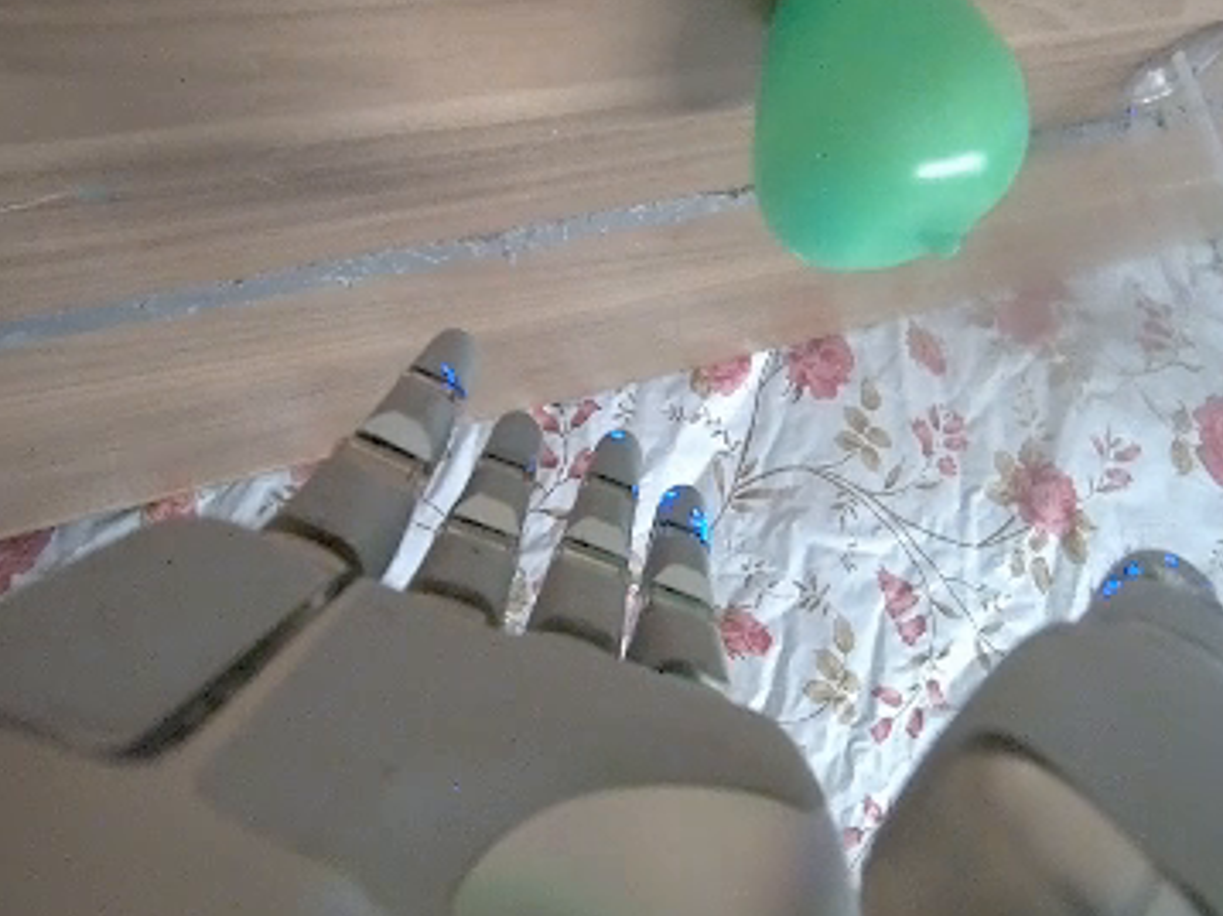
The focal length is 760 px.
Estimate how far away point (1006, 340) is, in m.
0.654
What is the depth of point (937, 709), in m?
0.564
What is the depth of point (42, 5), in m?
0.146
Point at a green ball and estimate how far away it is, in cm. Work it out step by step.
Location: (889, 97)
Edge pixels: (769, 12), (979, 222)
Apparent span = sqrt((979 - 769)^2 + (222 - 12)^2) = 297 px
True span: about 7.5 cm
Depth = focal length * true span / apparent span = 760 * 7.5 / 297 = 19.2 cm
